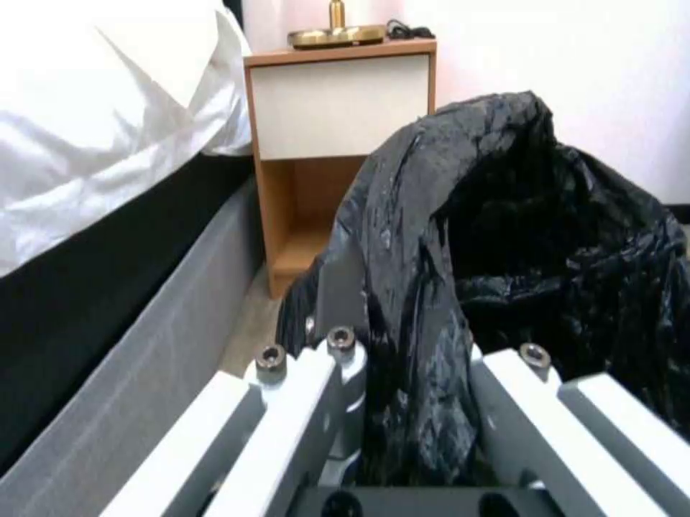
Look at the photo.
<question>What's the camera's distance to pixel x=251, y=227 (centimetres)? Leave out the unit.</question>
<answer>94.3</answer>
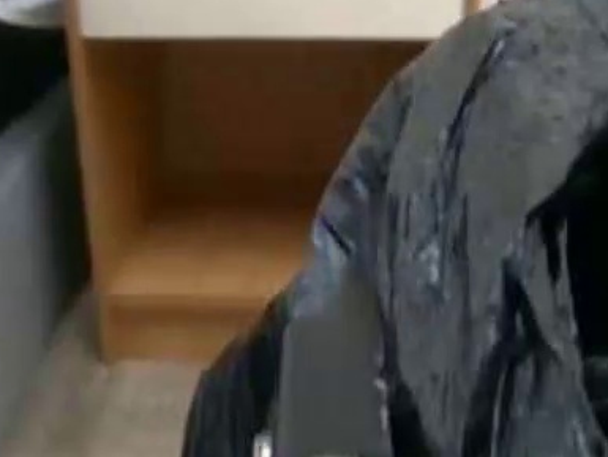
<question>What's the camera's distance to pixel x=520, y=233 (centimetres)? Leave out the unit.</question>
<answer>11.6</answer>
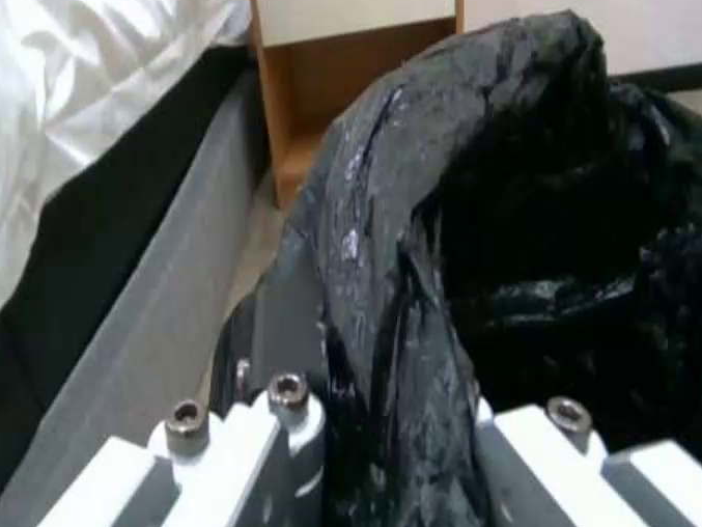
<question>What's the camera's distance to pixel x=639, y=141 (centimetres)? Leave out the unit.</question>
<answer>19.3</answer>
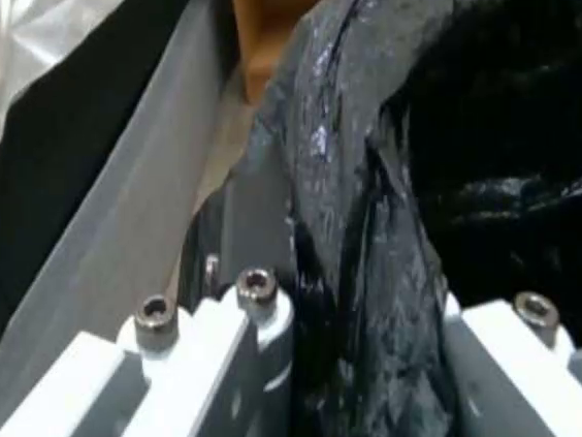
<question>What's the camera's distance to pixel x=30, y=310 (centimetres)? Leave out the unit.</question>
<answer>51.2</answer>
